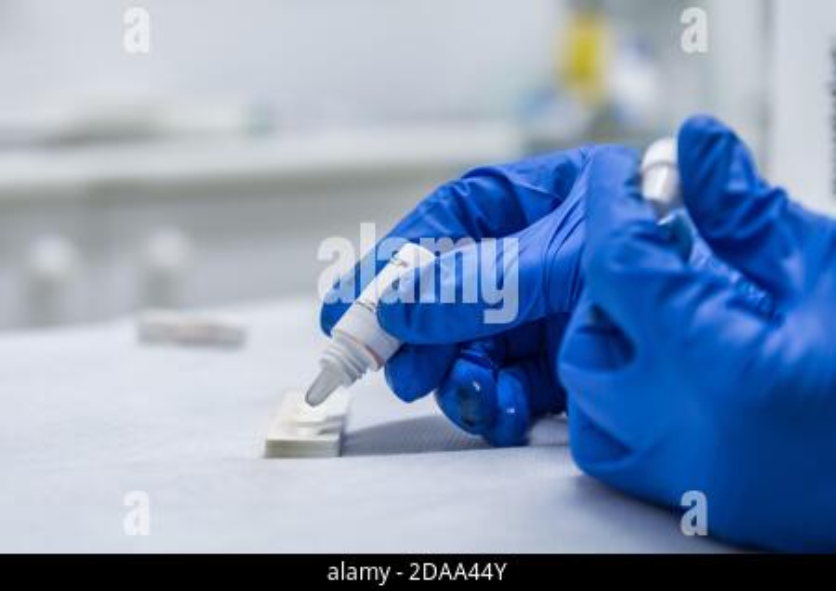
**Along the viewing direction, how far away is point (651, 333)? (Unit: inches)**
19.6

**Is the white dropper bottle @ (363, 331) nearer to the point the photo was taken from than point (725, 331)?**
no

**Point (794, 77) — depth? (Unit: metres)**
0.796

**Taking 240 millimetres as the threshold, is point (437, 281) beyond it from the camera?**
yes

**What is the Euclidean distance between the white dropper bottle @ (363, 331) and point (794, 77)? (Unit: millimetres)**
299

